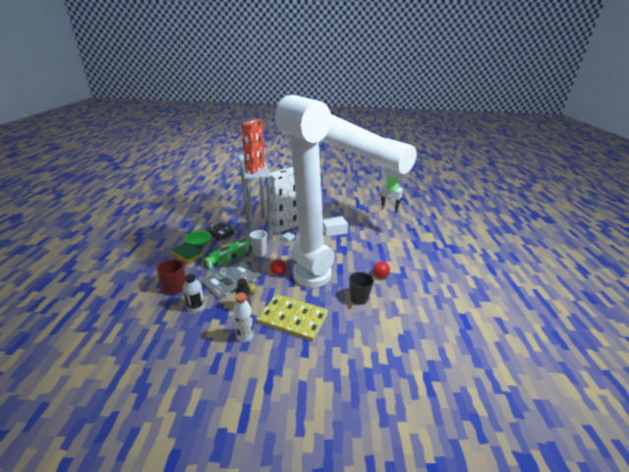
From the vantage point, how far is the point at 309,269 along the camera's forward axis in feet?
3.99

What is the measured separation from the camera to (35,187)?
6.295ft

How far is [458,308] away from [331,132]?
28.38 inches

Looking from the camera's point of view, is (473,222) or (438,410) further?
(473,222)

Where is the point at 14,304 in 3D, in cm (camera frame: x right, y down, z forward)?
(-98.3, 22.4, 113.5)

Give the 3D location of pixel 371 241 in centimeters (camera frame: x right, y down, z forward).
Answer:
(25.4, 2.4, 153.0)

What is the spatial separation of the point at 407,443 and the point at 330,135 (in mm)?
818

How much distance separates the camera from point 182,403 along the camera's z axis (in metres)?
0.86

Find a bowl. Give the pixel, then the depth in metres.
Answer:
(198, 238), 1.503 metres

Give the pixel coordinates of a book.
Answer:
[228, 279]

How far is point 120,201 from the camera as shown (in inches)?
70.94

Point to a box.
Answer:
(334, 226)

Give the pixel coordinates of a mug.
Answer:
(171, 280)

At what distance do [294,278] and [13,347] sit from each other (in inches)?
33.52

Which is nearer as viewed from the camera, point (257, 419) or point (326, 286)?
point (257, 419)

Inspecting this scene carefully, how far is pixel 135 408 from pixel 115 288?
51.3cm

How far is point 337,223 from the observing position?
1.55 m

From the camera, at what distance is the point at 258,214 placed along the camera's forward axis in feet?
5.62

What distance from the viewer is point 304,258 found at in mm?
1211

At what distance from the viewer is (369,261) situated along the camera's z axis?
1.40m

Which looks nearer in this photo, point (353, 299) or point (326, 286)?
point (353, 299)
